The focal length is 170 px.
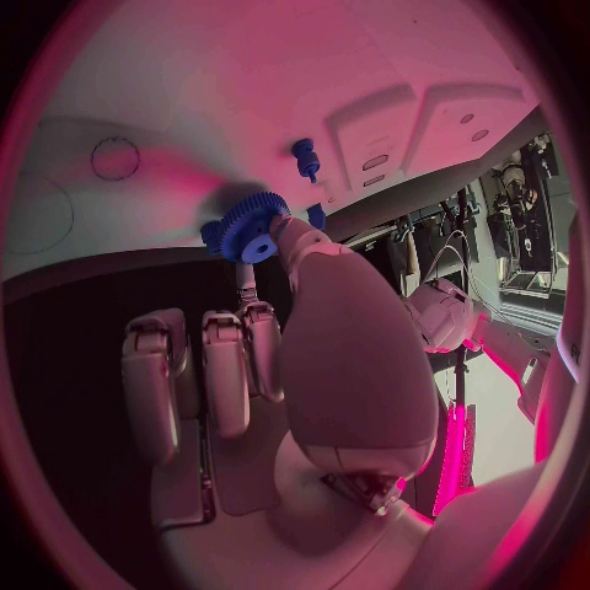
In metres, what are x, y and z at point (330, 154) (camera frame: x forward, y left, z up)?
(0.105, -0.029, 0.084)

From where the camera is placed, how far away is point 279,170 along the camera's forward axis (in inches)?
4.25

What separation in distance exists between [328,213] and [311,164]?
0.16 m

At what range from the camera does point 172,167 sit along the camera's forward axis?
6.4 centimetres

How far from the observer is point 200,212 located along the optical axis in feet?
0.38

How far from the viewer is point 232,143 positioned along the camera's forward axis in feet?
0.23

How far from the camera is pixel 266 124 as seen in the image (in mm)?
67

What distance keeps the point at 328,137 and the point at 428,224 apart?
1483mm

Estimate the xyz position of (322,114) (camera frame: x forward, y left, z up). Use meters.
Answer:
(0.069, -0.018, 0.079)

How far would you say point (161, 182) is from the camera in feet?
0.22

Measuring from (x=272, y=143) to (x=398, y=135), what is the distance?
0.298 feet

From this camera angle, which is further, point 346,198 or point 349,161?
point 346,198

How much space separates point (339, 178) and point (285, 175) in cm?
6.2

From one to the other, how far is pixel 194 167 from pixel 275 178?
0.205 ft

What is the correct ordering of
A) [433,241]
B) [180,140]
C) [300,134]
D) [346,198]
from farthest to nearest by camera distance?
[433,241], [346,198], [300,134], [180,140]

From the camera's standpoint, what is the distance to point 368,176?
5.40 inches

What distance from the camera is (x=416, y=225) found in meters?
1.07

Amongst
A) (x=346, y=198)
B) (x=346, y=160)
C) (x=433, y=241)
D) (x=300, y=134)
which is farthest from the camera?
(x=433, y=241)

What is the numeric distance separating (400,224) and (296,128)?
149.1 cm

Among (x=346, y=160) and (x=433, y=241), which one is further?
(x=433, y=241)

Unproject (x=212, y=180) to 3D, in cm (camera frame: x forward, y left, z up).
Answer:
(8.9, 5.0, 5.9)

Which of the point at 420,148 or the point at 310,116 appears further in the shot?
the point at 420,148

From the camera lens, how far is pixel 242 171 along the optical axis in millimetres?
95
